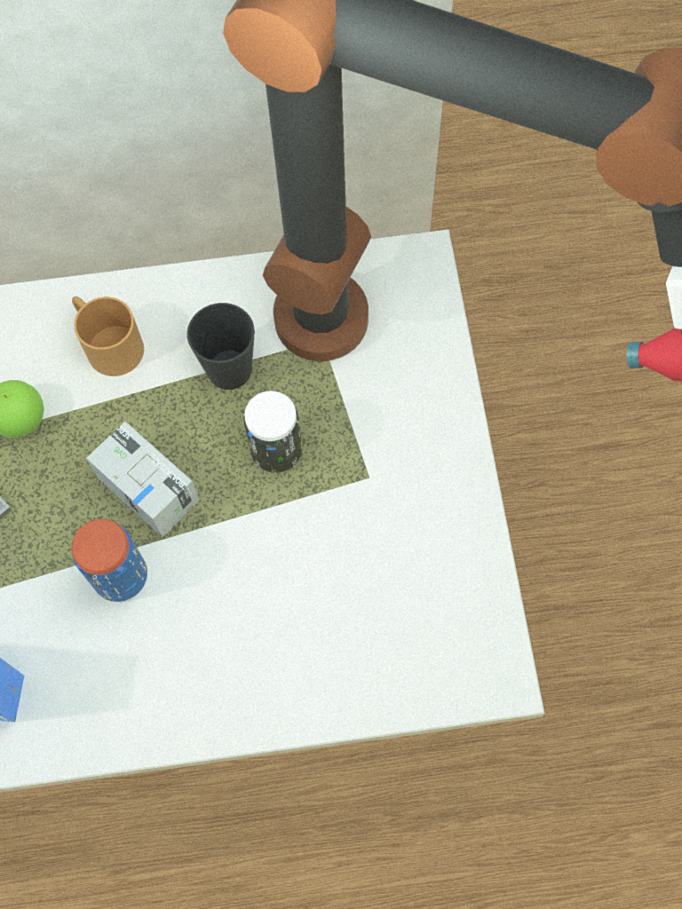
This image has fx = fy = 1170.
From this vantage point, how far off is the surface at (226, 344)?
approximately 162 centimetres
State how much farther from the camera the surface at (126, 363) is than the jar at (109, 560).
approximately 22 centimetres
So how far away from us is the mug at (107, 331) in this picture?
approximately 165 centimetres
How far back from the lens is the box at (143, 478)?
approximately 149 centimetres
